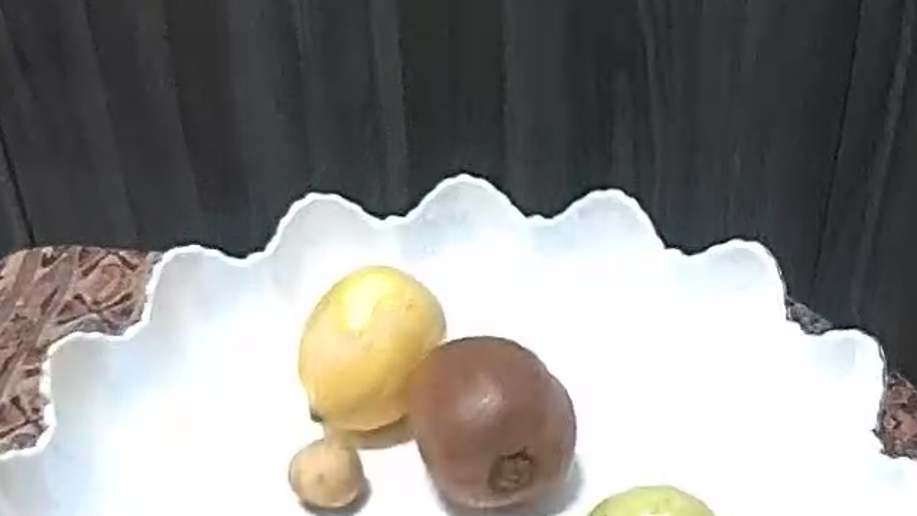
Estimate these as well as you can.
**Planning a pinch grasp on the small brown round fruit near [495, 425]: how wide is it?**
5.0 cm

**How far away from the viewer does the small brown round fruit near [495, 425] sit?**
27.7 cm

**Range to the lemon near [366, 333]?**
30.9 cm

